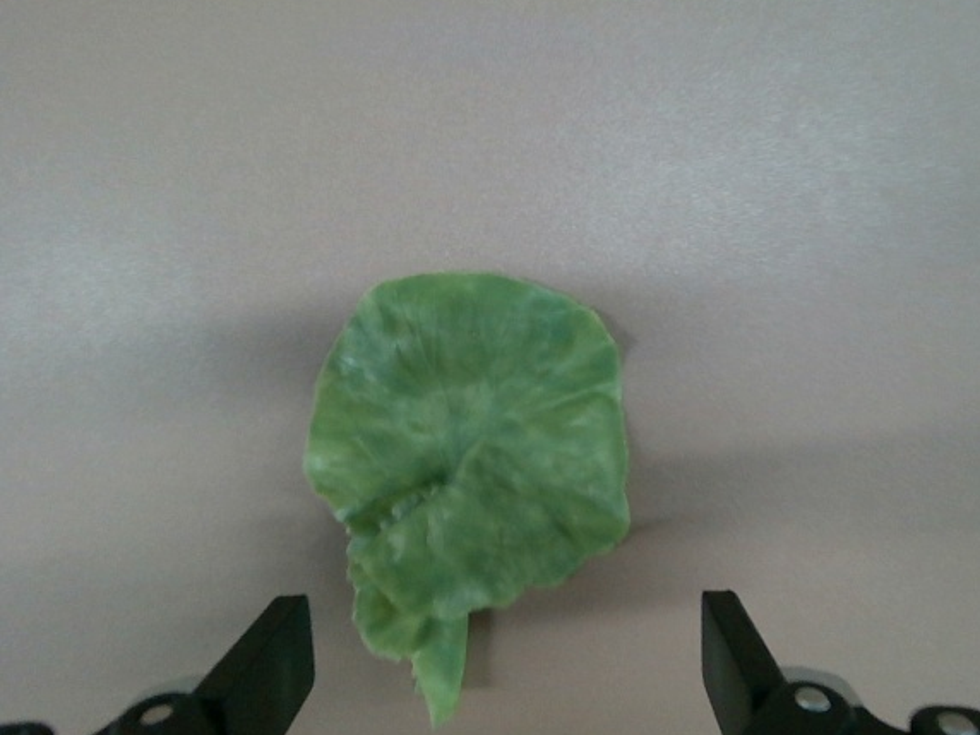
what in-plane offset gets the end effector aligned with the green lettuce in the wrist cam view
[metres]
Relative to where the gripper currently aims, the green lettuce lies 0.017 metres left and 0.023 metres up.
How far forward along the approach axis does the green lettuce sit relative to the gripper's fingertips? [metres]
Along the gripper's pointing direction, the green lettuce lies ahead of the fingertips by 0.059 metres.
